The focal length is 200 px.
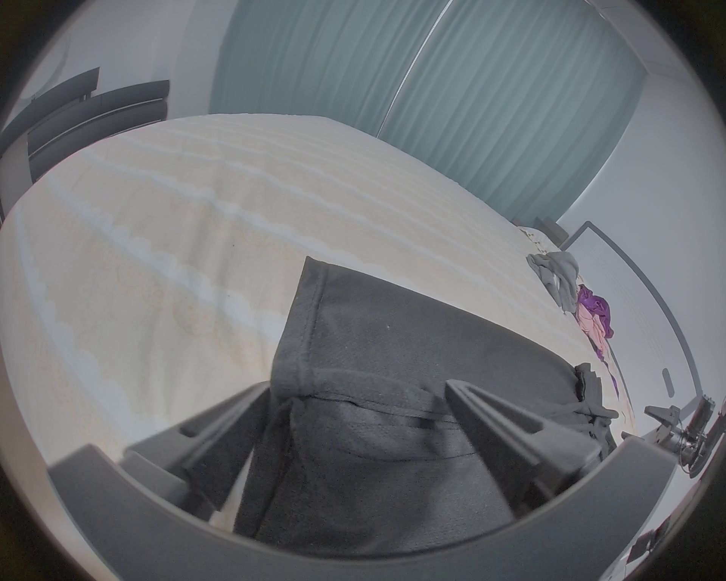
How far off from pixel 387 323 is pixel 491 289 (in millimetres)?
200

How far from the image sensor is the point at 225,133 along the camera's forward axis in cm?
25.2

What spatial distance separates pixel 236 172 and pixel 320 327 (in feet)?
0.67

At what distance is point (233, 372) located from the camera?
7.6 cm

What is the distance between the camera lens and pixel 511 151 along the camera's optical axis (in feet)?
3.37

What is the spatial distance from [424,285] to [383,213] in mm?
120

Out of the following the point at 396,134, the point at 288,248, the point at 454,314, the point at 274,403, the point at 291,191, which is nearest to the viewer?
the point at 274,403

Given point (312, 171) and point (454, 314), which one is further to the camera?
point (312, 171)

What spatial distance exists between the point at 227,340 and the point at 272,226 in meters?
0.10

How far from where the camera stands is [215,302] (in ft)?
0.30

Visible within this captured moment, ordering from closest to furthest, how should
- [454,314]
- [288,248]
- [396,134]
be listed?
[288,248] < [454,314] < [396,134]

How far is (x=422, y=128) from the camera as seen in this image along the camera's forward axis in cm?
110.6

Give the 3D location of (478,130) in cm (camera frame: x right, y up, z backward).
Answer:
(81.4, 112.5, -100.8)

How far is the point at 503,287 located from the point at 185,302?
37.2 centimetres

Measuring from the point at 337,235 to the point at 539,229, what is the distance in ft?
6.60

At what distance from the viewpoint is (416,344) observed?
0.429 feet

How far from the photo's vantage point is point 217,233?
0.394ft

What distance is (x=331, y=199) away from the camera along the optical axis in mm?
214

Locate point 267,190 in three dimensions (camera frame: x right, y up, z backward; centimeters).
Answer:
(-9.8, 10.4, -17.8)

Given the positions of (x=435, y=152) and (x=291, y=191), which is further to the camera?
(x=435, y=152)

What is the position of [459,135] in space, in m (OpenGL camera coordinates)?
(0.686, 1.098, -1.072)

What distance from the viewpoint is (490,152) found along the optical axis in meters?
1.08
